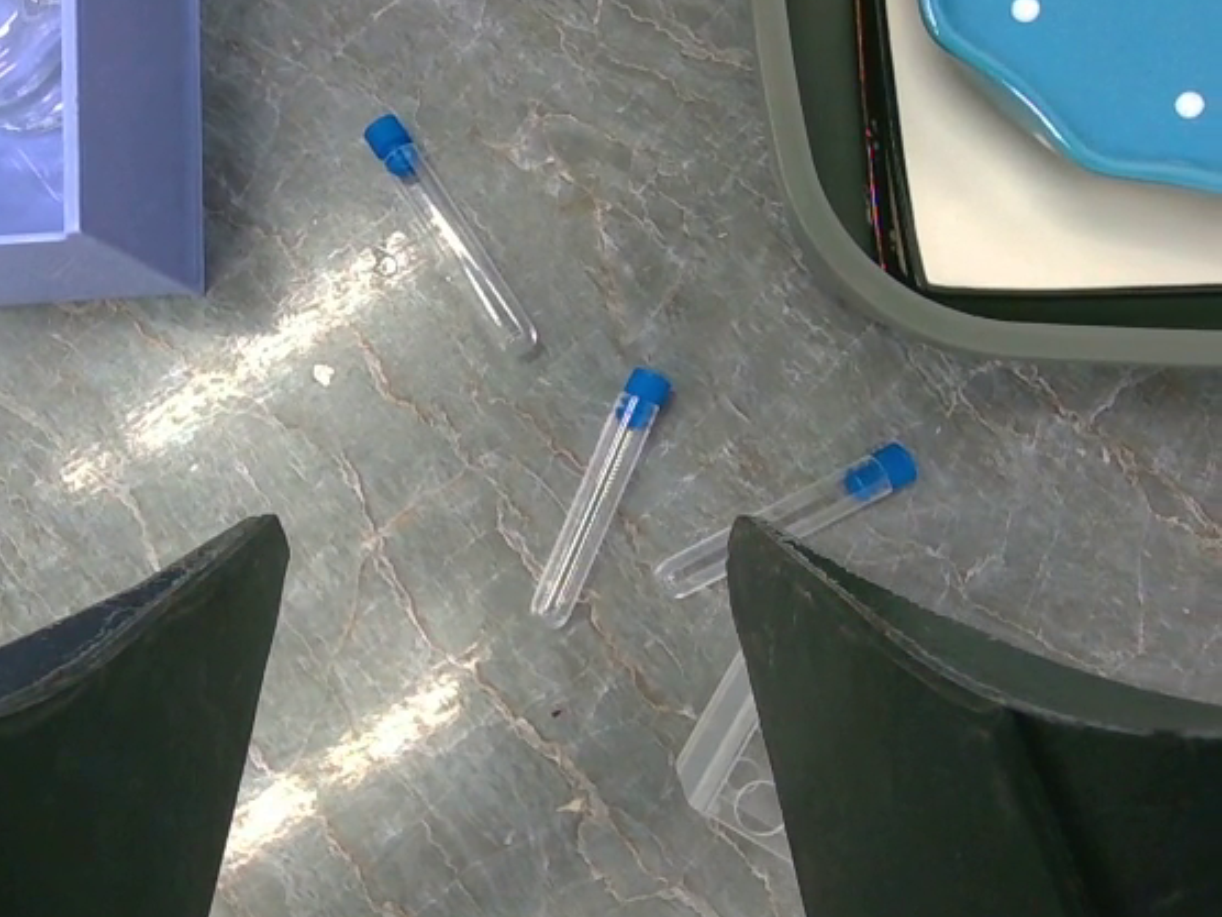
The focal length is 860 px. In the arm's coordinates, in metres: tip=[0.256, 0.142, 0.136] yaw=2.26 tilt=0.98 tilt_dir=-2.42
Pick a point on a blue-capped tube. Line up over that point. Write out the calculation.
Blue-capped tube: at (642, 399)
Where the gripper would land: (526, 533)
Error right in the image ~ 0.037 m
Error up in the image ~ 0.041 m
Image right, in the arm's axes = (cos(yaw), sin(yaw)) = (cos(2.26), sin(2.26)) = (-0.636, 0.772)
Image up, in the arm's axes = (-sin(yaw), cos(yaw)) = (-0.772, -0.636)
Move = error right * image right + error up * image up = 0.037 * (-0.636, 0.772) + 0.041 * (-0.772, -0.636) = (-0.055, 0.002) m
New position = tip + move = (0.256, 0.142) + (-0.055, 0.002) = (0.201, 0.144) m
Distance to move = sqrt((-0.055)**2 + 0.002**2) = 0.055 m
Lined up before the move (within 0.02 m)? 0.055 >= 0.02, so no
